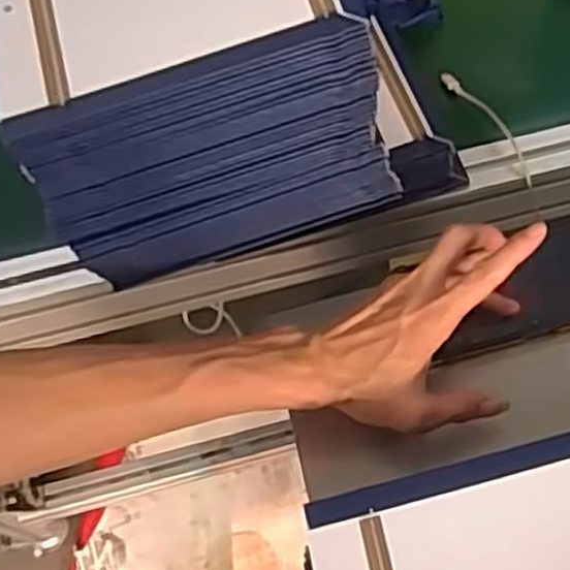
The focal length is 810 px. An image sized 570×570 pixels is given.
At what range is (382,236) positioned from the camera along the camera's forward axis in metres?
0.69

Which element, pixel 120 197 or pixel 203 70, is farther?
pixel 120 197

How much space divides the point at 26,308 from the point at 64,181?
0.680 ft

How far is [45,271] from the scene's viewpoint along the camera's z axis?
693 mm

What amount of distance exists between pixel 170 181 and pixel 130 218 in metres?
0.04

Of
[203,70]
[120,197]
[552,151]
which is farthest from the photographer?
[552,151]

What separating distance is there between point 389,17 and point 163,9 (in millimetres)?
254

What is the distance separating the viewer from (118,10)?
2.891ft

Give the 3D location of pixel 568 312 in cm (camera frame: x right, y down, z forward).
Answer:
(20.3, 1.9, 56.0)

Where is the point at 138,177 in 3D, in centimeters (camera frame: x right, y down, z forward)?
(-8.4, -6.4, 52.5)

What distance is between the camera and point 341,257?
2.337 ft

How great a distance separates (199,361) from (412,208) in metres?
0.25

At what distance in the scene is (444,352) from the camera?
57.1 cm

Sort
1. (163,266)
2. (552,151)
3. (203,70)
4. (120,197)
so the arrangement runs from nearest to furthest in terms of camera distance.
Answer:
(203,70) → (120,197) → (163,266) → (552,151)

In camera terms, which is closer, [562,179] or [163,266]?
[163,266]

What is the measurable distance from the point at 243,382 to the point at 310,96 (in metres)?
0.17

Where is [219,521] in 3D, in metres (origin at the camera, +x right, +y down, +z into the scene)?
(-0.097, 0.370, 1.290)

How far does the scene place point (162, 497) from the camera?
4.373ft

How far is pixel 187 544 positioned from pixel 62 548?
18.1cm

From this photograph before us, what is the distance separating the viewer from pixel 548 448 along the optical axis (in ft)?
1.39

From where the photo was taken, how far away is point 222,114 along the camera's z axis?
1.635 ft

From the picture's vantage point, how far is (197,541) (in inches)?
50.62

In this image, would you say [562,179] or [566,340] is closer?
[566,340]
